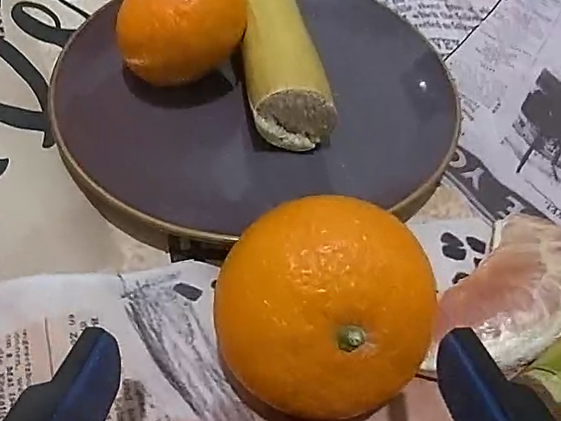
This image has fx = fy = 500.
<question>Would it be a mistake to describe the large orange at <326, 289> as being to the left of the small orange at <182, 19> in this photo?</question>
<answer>yes</answer>
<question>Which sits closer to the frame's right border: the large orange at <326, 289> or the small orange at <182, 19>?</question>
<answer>the large orange</answer>
